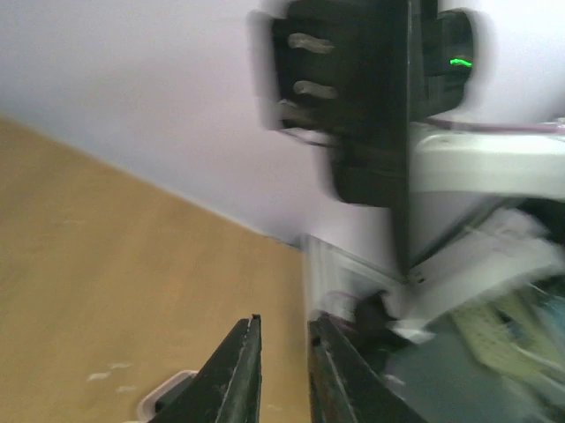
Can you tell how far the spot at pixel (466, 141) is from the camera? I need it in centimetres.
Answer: around 29.4 centimetres
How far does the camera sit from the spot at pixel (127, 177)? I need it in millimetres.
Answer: around 607 millimetres
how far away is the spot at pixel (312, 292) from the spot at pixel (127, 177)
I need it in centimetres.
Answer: around 39.0 centimetres
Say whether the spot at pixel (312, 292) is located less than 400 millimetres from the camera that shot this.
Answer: nope
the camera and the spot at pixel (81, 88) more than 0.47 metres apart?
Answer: yep
